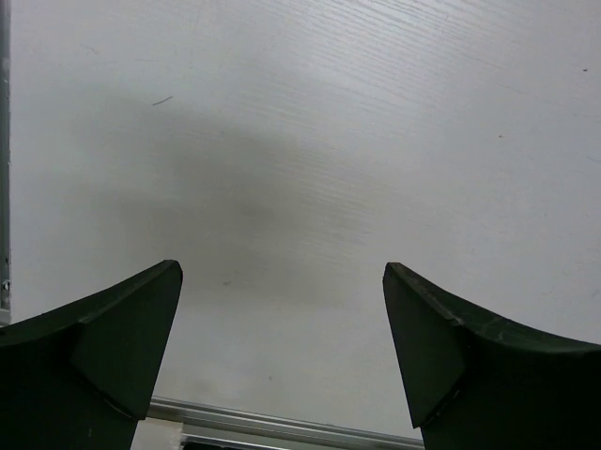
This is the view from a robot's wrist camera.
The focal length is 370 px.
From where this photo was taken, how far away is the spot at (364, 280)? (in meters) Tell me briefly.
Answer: Maybe 0.286 m.
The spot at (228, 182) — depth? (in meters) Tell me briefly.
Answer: Approximately 0.247 m.
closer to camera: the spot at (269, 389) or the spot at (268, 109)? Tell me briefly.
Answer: Pretty sure it's the spot at (268, 109).
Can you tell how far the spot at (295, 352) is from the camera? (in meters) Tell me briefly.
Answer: The depth is 0.314 m.
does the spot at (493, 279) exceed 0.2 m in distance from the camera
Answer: Yes
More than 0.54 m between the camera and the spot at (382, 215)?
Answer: No
